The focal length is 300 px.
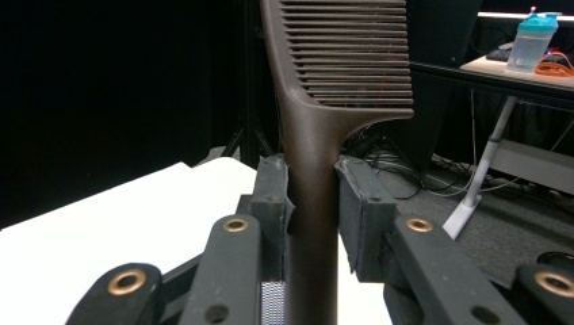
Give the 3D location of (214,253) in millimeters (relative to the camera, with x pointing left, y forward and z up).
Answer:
(15, 61, -19)

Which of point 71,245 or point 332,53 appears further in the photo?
point 71,245

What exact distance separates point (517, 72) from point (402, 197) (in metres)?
0.822

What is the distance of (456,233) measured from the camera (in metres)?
1.283

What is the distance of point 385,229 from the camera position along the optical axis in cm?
7.6

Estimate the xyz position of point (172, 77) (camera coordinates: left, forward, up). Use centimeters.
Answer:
(34.6, 89.1, 25.6)

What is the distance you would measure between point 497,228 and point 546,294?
1.625m

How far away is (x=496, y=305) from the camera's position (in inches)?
1.91

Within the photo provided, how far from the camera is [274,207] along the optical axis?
0.076 meters

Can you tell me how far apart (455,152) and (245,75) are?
1.268m

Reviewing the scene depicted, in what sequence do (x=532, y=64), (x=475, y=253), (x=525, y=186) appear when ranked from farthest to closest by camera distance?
(x=525, y=186) → (x=475, y=253) → (x=532, y=64)

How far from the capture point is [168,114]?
0.915m

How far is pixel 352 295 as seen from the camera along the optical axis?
0.296 meters

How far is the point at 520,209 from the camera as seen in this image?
58.43 inches

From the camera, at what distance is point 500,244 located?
4.153 feet

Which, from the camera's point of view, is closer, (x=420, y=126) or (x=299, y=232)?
(x=299, y=232)

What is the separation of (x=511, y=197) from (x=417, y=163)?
0.538 meters

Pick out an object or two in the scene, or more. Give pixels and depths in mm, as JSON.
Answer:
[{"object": "dark brown comb", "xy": [318, 102], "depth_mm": 104}, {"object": "blue-capped bottle", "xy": [531, 37], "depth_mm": 845}]
